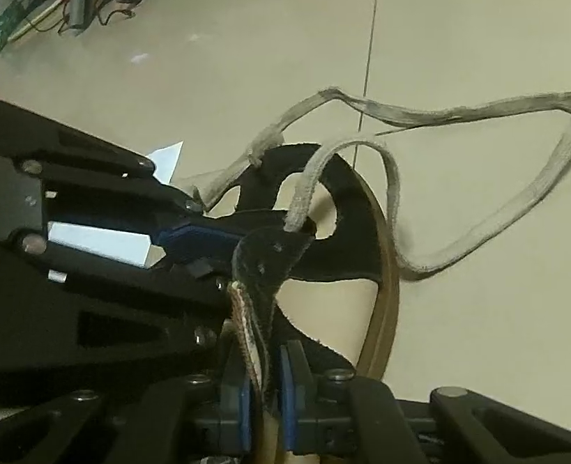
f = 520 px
[request] Work out how far the point at (19, 276) is from the camera's viewpoint. Report lengths in millimetres.
[reply] It's about 118 mm away.
[request] Work out how far the point at (85, 121) is from the camera's viewpoint. Report lengths in millimetres.
[reply] It's about 544 mm away.
[request] Work out how far the point at (498, 291) is from the camera's viewpoint. Report lengths in millimetres.
[reply] It's about 202 mm away.
[request] Work out how far the point at (199, 324) is from the camera's viewpoint. Report lengths in millimetres.
[reply] It's about 143 mm away.
